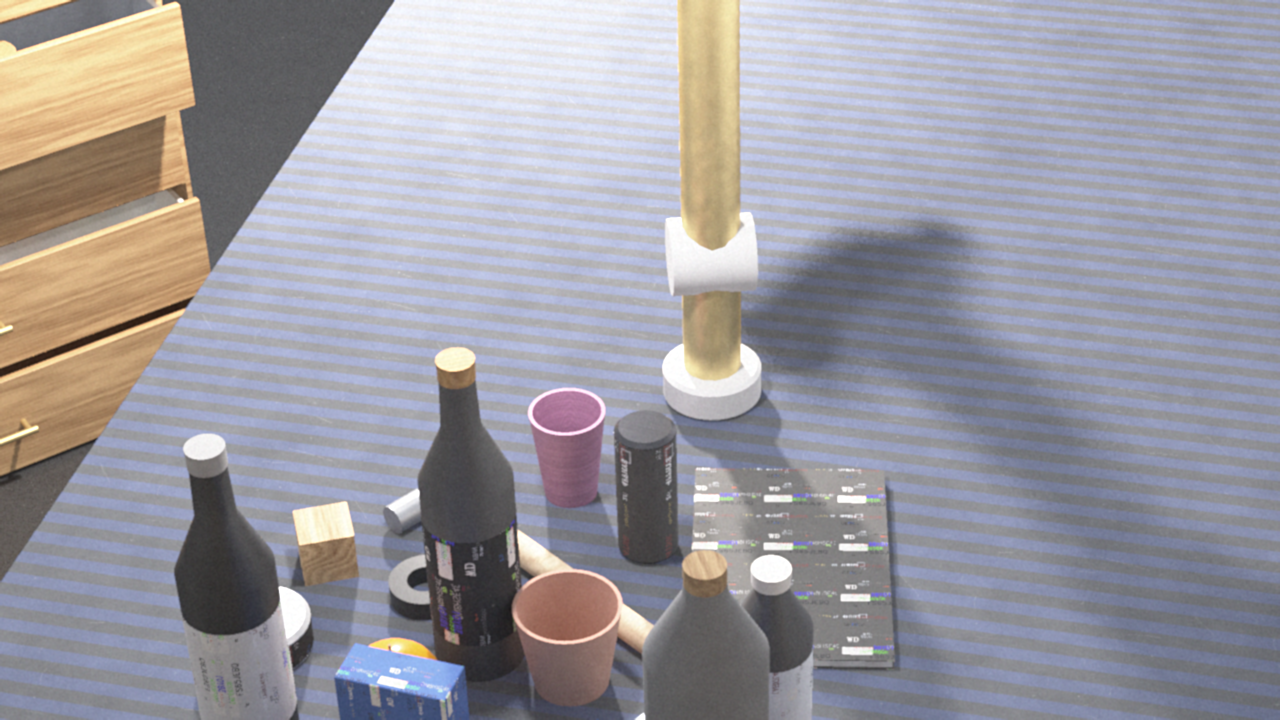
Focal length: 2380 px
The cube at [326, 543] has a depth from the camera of 204 centimetres.
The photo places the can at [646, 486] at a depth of 201 centimetres.
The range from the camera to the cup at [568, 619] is 196 centimetres.
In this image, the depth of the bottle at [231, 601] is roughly 177 centimetres.
